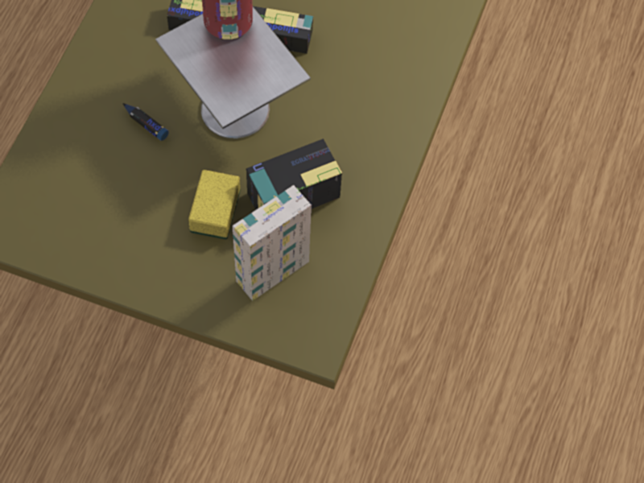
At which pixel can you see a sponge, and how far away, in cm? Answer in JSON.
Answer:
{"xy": [214, 204], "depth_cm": 194.6}

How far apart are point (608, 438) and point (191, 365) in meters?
0.869

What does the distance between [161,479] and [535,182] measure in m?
1.059

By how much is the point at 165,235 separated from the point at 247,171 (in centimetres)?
15.3

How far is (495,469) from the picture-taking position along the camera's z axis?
9.074 ft

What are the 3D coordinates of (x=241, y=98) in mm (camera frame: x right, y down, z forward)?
(-112, -199, 1911)

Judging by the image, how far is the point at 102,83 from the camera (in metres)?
2.082

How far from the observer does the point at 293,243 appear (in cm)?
186.2

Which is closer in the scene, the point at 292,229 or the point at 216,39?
the point at 292,229

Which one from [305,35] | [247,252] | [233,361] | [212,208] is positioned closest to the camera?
[247,252]

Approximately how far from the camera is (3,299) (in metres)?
2.909

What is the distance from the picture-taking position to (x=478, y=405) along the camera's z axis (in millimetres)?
2828

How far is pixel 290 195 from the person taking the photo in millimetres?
1808

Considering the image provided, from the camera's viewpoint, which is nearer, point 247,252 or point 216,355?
point 247,252

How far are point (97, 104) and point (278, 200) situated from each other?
1.353ft

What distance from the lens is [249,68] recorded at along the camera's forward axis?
76.15 inches

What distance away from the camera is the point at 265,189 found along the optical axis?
1921mm

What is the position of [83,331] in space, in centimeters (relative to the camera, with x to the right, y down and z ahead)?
(-50.2, 18.9, 288.0)
